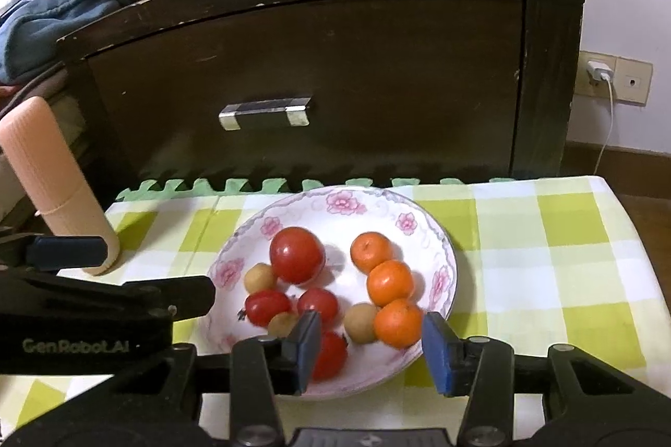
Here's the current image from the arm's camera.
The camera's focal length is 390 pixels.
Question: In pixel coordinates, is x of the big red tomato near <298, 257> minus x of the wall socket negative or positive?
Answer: Negative

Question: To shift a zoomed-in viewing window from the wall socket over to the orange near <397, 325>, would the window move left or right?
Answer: Left

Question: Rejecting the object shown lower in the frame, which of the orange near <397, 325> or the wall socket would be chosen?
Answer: The wall socket

